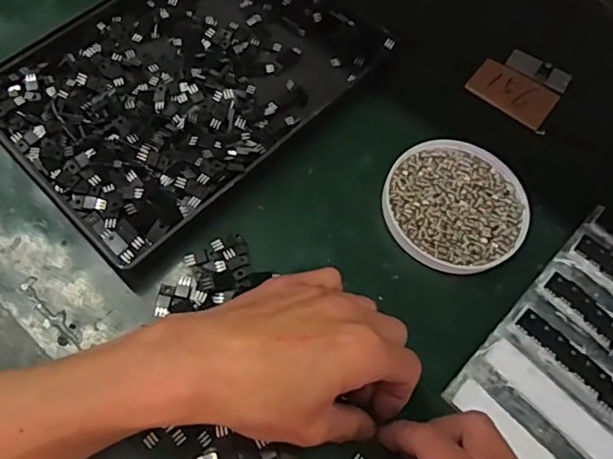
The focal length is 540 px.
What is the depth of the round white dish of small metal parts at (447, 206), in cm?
38.6
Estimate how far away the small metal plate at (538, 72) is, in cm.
45.2
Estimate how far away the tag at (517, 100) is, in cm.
44.3
